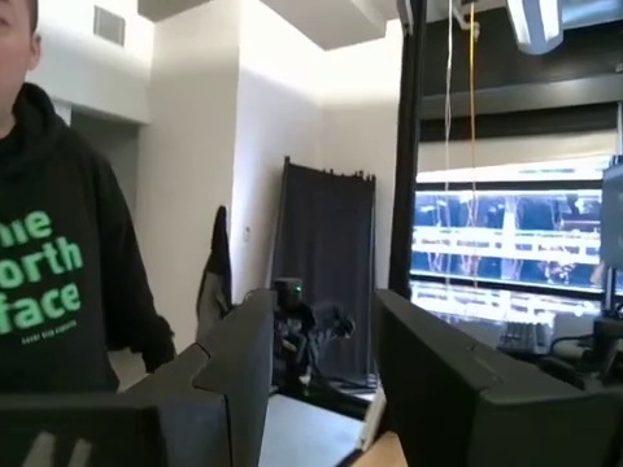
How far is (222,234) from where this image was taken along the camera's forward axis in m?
2.897

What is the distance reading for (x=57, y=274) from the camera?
58.1cm

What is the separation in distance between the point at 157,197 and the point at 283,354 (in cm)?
280.6

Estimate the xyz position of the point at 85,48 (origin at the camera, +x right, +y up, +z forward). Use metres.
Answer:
(-1.683, 1.373, 3.001)

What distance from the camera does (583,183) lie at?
319.9 cm

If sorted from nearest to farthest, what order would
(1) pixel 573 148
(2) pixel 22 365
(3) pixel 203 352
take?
(3) pixel 203 352
(2) pixel 22 365
(1) pixel 573 148

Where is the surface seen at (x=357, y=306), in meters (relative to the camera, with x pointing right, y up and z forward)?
(0.366, -0.592, 3.423)

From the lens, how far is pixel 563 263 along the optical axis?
3.247 metres

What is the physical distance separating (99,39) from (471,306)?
11.898 feet

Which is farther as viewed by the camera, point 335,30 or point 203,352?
point 335,30

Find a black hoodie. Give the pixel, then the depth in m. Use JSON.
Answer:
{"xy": [7, 260], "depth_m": 0.530}

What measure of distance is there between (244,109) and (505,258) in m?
2.351

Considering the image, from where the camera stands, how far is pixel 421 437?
77 millimetres

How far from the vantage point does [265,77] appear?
3.260 m

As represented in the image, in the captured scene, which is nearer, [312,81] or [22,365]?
[22,365]

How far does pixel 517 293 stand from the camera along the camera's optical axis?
339.1 cm

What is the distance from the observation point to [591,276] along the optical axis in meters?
3.166

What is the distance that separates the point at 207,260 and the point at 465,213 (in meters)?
2.146
